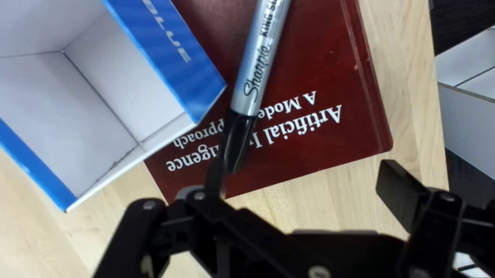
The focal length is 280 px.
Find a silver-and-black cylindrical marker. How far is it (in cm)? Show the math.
Position in the image: (258, 68)
Endpoints: (236, 79), (264, 87)
Span in pixels = sqrt((264 - 236)^2 + (87 - 79)^2) = 29 px
Physical span ≈ 2.0 cm
Depth = focal length * physical span / span in pixels = 280 * 2.0 / 29 = 19.3 cm
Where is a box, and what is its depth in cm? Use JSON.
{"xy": [112, 83], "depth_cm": 22.2}
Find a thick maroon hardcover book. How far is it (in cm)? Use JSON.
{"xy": [322, 129], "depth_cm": 21.7}
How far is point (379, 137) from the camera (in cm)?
21.7
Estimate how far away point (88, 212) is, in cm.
30.7
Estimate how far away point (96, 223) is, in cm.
31.2
